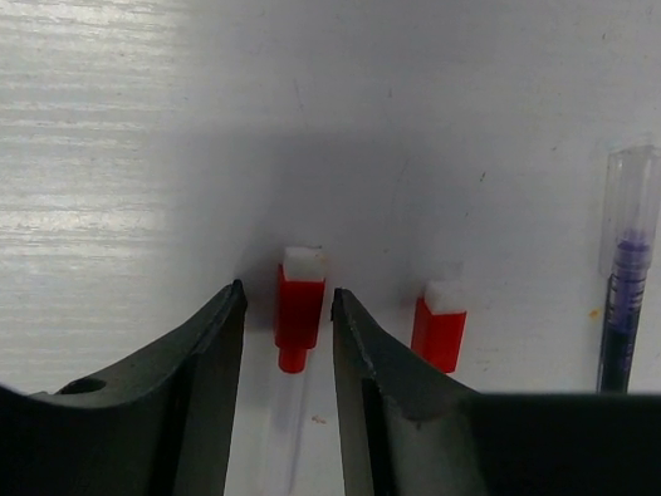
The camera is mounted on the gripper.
From the lens, pixel column 44, row 274 is about 5.4 inches away.
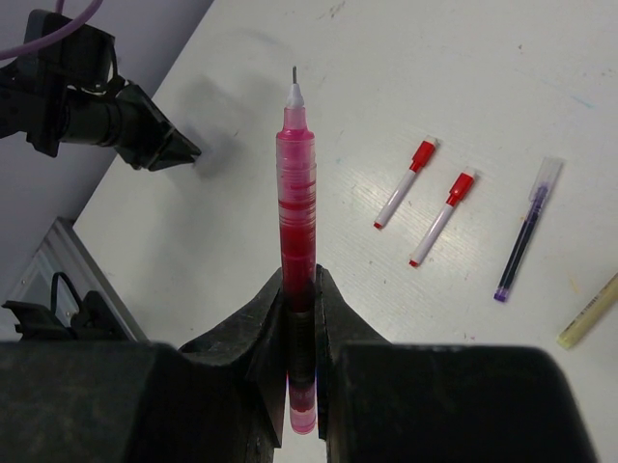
From the lens, pixel column 525, row 71 is about 14.9 inches away.
